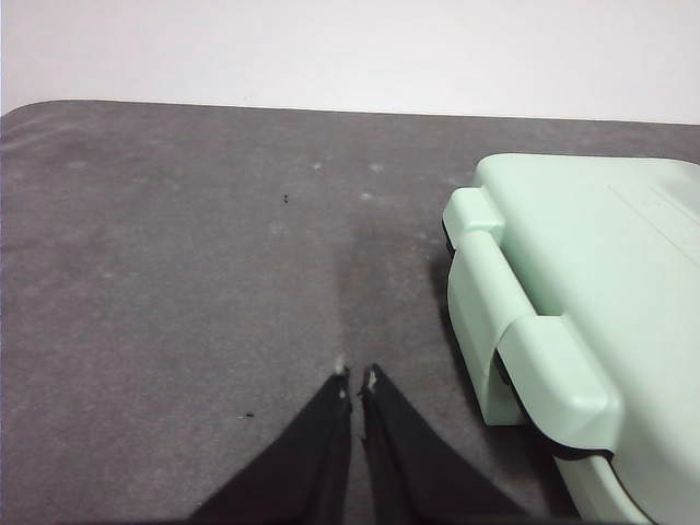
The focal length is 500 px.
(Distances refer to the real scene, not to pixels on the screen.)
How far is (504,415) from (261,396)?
123 millimetres

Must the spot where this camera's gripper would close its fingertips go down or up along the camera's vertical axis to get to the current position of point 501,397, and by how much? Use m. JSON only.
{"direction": "down", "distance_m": 0.034}

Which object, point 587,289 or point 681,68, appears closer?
point 587,289

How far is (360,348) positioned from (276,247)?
125 mm

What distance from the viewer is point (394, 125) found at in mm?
651

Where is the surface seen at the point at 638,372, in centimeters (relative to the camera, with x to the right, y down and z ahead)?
(9.9, 3.9, 17.7)

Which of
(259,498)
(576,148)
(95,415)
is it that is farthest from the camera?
(576,148)

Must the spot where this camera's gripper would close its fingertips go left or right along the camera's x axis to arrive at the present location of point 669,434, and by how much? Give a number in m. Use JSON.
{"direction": "right", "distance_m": 0.098}

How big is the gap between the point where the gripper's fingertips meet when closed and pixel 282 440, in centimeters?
4.0

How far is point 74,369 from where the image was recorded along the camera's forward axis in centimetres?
26.9

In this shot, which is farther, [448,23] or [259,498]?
[448,23]

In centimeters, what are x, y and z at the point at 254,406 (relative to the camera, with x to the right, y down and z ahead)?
(-5.3, 7.3, 25.5)

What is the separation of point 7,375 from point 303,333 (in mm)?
157

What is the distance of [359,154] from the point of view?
1.818 ft

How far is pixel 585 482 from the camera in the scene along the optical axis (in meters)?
0.190

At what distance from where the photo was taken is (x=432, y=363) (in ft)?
0.942

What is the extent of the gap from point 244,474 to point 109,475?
180mm

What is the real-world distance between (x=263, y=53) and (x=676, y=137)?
563 mm

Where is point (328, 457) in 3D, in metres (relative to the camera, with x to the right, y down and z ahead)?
(-0.005, 0.033, 0.084)

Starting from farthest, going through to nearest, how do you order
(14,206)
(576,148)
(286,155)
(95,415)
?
(576,148) > (286,155) > (14,206) > (95,415)

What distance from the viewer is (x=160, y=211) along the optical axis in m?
0.416

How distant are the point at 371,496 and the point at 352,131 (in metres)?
0.480

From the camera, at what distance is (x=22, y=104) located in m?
0.640

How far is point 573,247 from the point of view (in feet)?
0.796

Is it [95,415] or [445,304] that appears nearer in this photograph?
[95,415]

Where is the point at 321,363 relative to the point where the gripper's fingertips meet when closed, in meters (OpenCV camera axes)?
(-0.022, 0.028, 0.159)

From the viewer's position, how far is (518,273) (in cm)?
25.3
